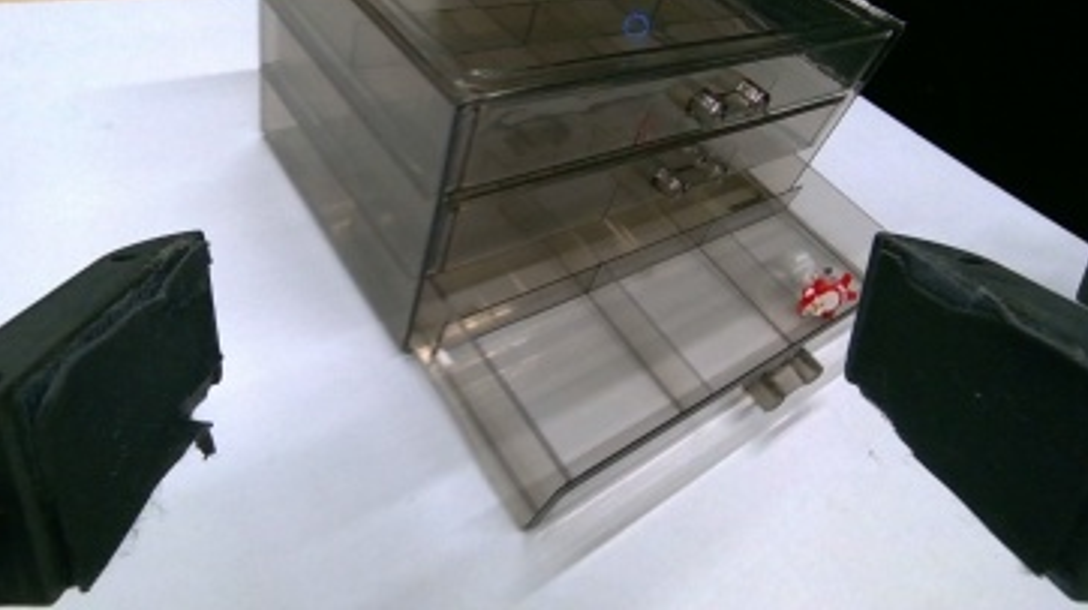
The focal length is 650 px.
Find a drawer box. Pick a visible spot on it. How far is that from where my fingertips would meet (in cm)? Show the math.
Where the fingertips would meet: pixel (548, 261), depth ~ 11.2 cm
Drawer box: pixel (566, 76), depth ~ 18.0 cm
Ahead = object depth - fingertip depth = 18.0 - 11.2 = 6.8 cm
Right of the fingertips ~ 1.1 cm
Down from the fingertips ~ -5.0 cm
Distance = sqrt(ahead**2 + right**2 + down**2) = sqrt(6.8**2 + 1.1**2 + (-5.0)**2) = 8.5 cm
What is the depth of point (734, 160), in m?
0.277
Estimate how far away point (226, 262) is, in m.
0.241
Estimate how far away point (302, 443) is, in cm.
20.0
